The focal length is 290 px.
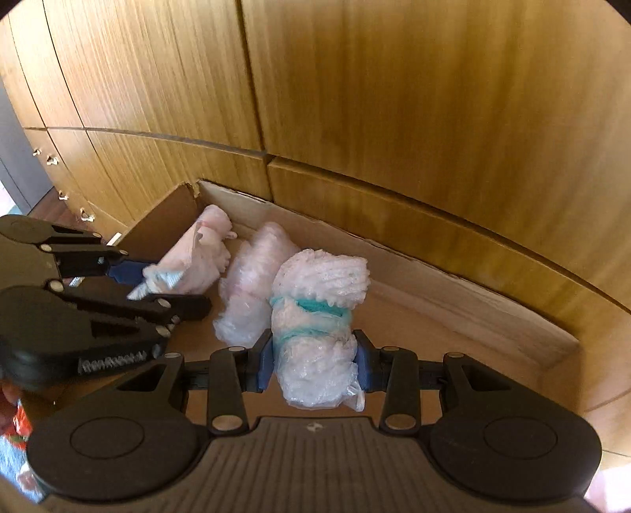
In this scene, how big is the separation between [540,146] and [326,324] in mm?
123

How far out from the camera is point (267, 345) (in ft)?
0.380

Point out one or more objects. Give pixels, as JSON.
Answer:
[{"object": "teal band", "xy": [316, 327]}, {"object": "open brown cardboard box", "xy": [447, 297]}]

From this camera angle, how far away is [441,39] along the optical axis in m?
0.080

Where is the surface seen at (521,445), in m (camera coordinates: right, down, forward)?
(0.043, 0.036, 0.042)

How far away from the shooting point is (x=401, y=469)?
4.3 centimetres

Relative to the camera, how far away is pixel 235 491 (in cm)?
3.8

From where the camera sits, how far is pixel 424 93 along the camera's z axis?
0.347 feet

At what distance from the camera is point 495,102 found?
90mm

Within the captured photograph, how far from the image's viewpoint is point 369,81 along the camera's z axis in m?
0.114

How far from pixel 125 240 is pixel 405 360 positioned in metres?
0.221

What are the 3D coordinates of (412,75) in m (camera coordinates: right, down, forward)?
(0.042, -0.086, 0.102)

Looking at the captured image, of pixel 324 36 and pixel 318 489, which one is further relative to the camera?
pixel 324 36

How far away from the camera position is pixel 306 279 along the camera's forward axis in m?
0.130

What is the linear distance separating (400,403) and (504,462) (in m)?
0.031

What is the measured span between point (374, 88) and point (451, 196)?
0.226ft

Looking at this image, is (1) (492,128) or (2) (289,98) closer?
(1) (492,128)
